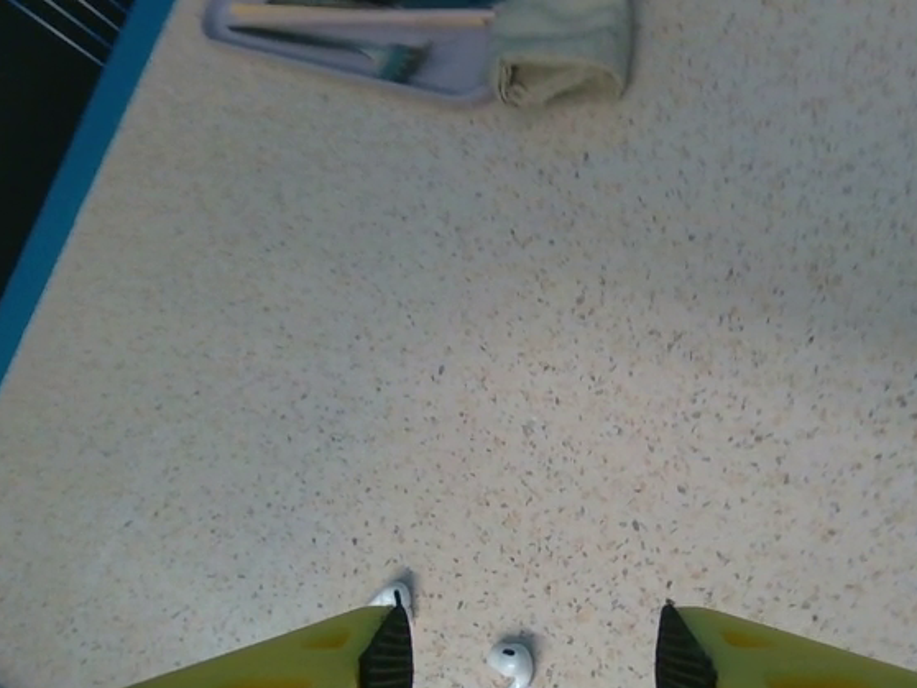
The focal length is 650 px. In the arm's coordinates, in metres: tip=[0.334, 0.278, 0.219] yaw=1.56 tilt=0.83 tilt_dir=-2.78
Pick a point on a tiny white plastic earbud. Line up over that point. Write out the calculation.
Tiny white plastic earbud: at (508, 657)
Where the gripper would land: (710, 610)
Offset right in the picture ≈ -0.090 m
Offset up in the picture ≈ -0.020 m
Picture right, in the arm's axes = (cos(yaw), sin(yaw)) = (cos(1.56), sin(1.56)) = (0.011, 1.000)
Picture up, in the arm's axes = (-sin(yaw), cos(yaw)) = (-1.000, 0.011)
Move = offset right * picture right + offset up * picture up = -0.090 * (0.011, 1.000) + (-0.020) * (-1.000, 0.011) = (0.019, -0.090) m
Target = tip + move = (0.334, 0.278) + (0.019, -0.090) = (0.353, 0.188) m
Distance to move = sqrt(0.019^2 + (-0.090)^2) = 0.092 m
Already lined up (within 0.02 m)? 0.092 >= 0.02, so no
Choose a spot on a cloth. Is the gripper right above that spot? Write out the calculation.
Cloth: at (551, 48)
Where the gripper would land: (710, 610)
Offset right in the picture ≈ -0.049 m
Offset up in the picture ≈ 0.275 m
Picture right, in the arm's axes = (cos(yaw), sin(yaw)) = (cos(1.56), sin(1.56)) = (0.011, 1.000)
Picture up, in the arm's axes = (-sin(yaw), cos(yaw)) = (-1.000, 0.011)
Move = offset right * picture right + offset up * picture up = -0.049 * (0.011, 1.000) + 0.275 * (-1.000, 0.011) = (-0.276, -0.046) m
Target = tip + move = (0.334, 0.278) + (-0.276, -0.046) = (0.058, 0.232) m
Distance to move = sqrt((-0.276)^2 + (-0.046)^2) = 0.280 m
Lined up (within 0.02 m)? 0.280 >= 0.02, so no
